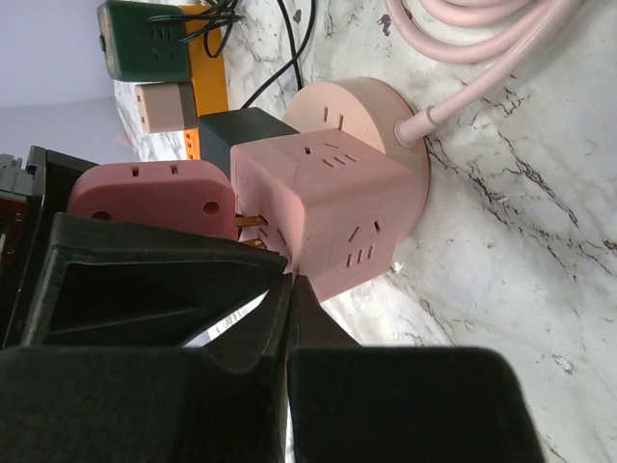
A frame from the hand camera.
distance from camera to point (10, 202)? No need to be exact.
About 4 inches.
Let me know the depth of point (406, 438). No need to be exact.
About 1 inch.
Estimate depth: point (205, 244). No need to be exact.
About 5 inches.
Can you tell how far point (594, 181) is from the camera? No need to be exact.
About 5 inches.
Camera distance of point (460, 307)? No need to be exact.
About 8 inches.
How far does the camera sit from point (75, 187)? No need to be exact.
About 5 inches.
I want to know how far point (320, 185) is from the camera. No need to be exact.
About 6 inches.
